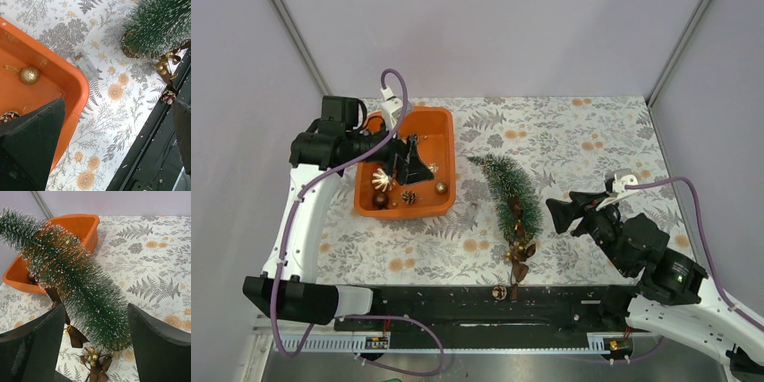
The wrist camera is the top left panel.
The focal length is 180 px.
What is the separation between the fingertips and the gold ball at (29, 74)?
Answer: Roughly 28.7 cm.
